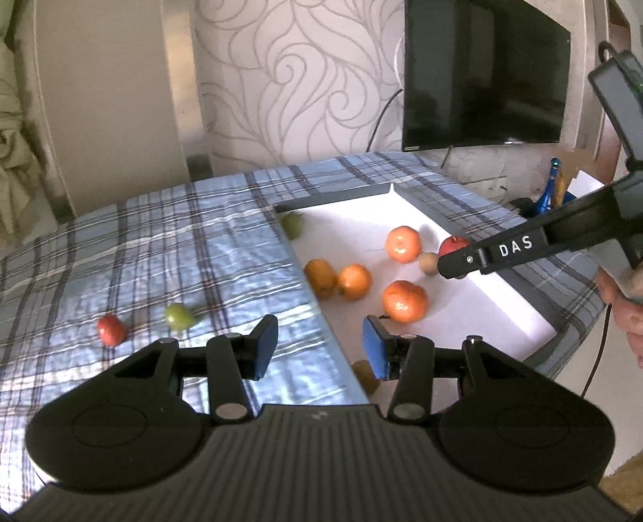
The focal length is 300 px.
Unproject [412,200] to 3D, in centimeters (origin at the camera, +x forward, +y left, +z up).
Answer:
(37.3, -11.8, 6.7)

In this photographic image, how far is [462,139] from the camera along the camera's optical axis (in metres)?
0.749

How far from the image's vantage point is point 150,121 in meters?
0.473

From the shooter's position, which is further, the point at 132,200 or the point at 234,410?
the point at 132,200

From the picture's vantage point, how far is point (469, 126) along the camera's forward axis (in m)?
0.732

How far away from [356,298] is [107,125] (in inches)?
21.96

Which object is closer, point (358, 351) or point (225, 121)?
point (358, 351)

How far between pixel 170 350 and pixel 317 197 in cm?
31.9

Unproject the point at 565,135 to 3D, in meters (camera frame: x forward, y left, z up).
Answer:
(1.073, -1.264, 0.608)

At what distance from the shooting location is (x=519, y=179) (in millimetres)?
1070

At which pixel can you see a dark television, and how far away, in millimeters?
[482, 72], 643 millimeters

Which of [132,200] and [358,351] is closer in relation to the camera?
[358,351]

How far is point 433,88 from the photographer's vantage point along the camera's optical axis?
0.625 metres

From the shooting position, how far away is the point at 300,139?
0.671 m

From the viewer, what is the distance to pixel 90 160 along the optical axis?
45.3cm

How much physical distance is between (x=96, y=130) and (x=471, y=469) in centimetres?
67.0

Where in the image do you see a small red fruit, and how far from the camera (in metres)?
(111, 330), 0.230 metres

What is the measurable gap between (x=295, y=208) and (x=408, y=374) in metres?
0.319

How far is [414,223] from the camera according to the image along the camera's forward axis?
0.368 m

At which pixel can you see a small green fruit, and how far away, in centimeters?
(179, 316), 25.1 centimeters
